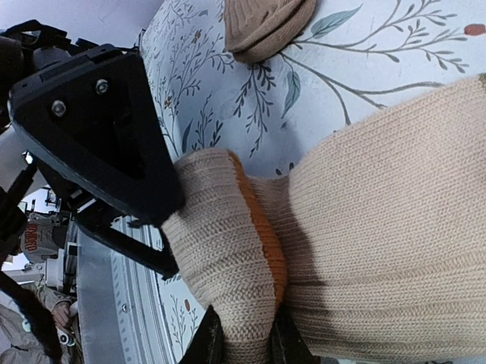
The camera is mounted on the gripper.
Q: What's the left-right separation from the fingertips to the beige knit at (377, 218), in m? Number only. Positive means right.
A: +0.039
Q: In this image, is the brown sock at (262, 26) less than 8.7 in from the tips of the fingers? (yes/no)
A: yes
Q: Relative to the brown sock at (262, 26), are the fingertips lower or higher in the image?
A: lower
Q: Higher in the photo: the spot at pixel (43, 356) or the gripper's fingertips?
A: the gripper's fingertips
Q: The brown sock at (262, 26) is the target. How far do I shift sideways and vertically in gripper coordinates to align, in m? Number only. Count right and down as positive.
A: +0.009, -0.111
